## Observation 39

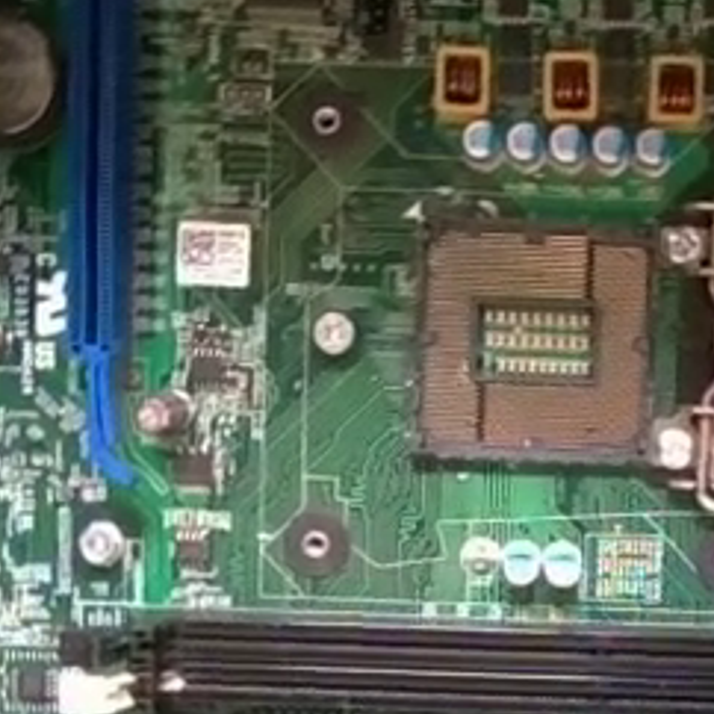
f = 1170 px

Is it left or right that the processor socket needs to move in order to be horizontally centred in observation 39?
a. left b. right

a

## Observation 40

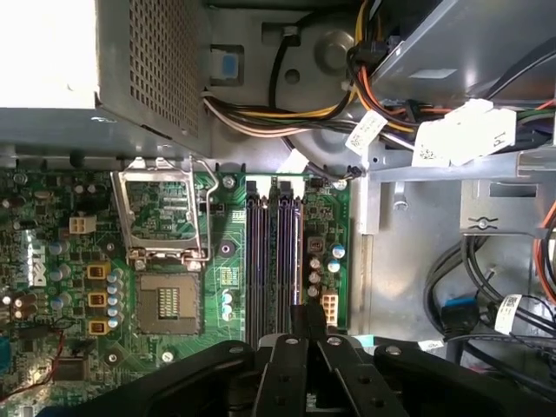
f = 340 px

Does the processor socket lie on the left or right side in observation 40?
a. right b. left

b

